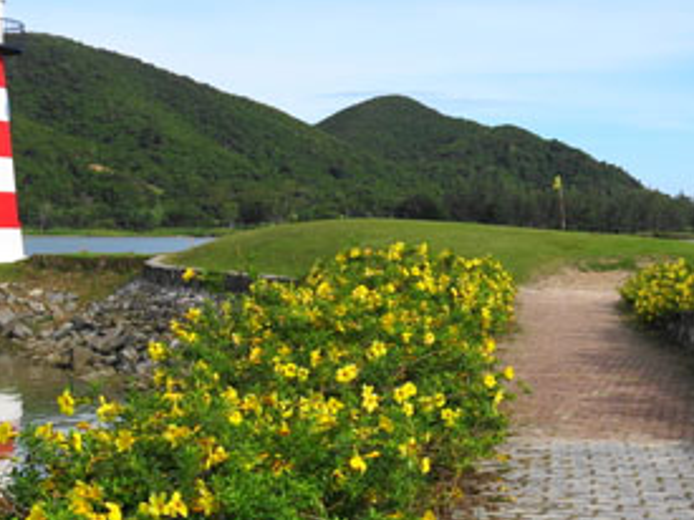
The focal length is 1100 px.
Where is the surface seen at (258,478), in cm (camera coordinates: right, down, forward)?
(-38, 95, 491)

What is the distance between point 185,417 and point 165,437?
1.16 ft

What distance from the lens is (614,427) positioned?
10.5 meters

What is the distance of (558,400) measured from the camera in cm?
1180

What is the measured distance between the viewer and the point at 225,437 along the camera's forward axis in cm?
528

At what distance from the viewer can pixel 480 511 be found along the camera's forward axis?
7605 millimetres

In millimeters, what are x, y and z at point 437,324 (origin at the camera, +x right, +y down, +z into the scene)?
(849, 595, 10246)

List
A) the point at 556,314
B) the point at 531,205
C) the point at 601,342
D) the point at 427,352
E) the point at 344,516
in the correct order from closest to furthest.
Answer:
the point at 344,516
the point at 427,352
the point at 601,342
the point at 556,314
the point at 531,205

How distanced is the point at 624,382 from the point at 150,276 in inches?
866

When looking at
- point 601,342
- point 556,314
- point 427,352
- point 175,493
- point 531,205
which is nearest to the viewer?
point 175,493

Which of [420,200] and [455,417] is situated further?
[420,200]

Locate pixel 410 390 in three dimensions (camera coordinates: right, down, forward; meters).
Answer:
(0.41, 0.83, 7.12)

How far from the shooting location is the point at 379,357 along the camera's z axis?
814 centimetres

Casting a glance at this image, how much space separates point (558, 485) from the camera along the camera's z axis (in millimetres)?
8290

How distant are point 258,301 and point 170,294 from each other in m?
20.4

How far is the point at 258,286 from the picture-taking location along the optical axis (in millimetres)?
10873

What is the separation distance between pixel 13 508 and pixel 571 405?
777 centimetres

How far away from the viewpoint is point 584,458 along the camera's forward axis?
30.3 ft

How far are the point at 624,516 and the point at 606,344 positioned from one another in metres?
8.86

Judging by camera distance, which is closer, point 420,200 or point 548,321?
point 548,321

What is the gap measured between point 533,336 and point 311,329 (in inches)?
305

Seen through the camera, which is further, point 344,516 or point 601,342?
point 601,342

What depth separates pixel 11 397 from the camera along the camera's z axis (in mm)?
23333
